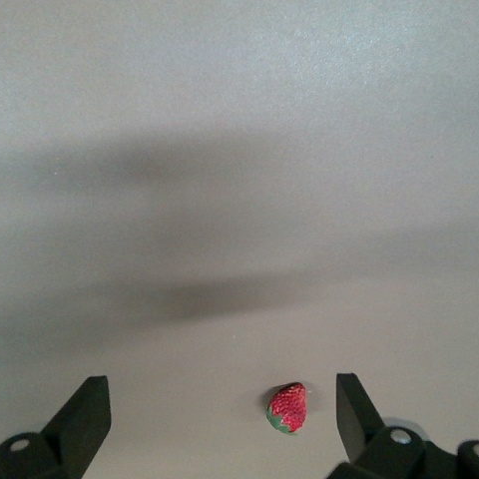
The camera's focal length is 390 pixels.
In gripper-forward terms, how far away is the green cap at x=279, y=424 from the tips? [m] Roughly 0.127 m
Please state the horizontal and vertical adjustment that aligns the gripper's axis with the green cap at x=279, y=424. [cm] Right by 3.6 cm; down by 10.0 cm
